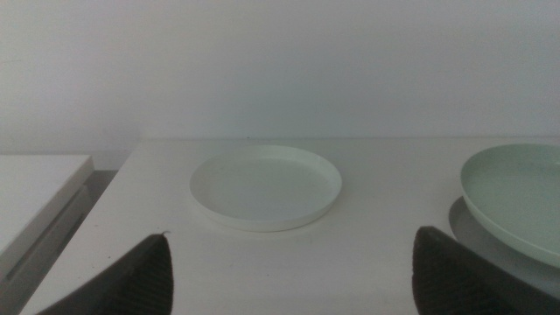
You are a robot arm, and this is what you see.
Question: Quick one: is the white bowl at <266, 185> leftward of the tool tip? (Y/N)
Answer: Y

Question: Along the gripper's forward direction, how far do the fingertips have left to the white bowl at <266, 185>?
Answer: 35.6 cm

